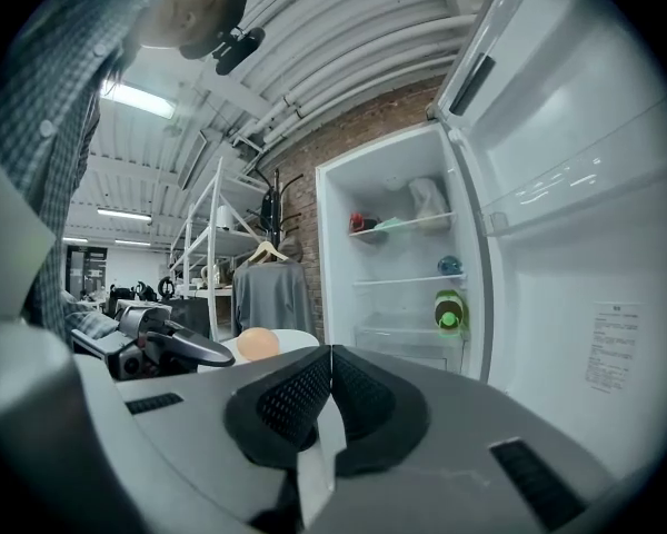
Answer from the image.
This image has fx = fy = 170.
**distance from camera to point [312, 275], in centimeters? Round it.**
131 centimeters

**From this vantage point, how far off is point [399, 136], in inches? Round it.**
17 inches

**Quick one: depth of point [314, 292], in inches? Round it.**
51 inches

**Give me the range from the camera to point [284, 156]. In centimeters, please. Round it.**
163 centimeters

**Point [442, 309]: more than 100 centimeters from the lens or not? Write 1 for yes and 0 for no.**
0

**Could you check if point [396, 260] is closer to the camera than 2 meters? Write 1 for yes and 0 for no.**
1

